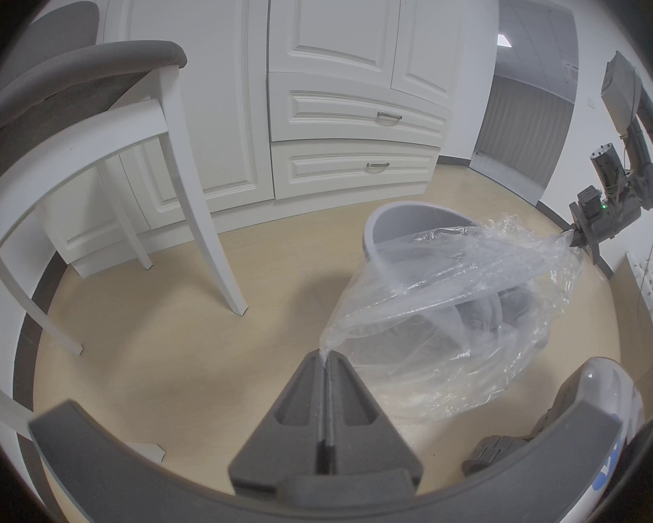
Prompt: does the camera sit more than 60 centimeters from the spot at pixel (299, 90)
Return a boolean.
Response: False

Prompt: How far is the spot at pixel (471, 117) from where the picture was taken in cm?
Response: Estimated at 132.7 centimeters.

Prompt: Would the spot at pixel (215, 378) be farther from the viewpoint than the spot at pixel (277, 128)? Return a boolean.
Response: False

Prompt: For this image, determine the depth of the spot at pixel (197, 116). (in cm)
Response: Around 31.0 centimeters.

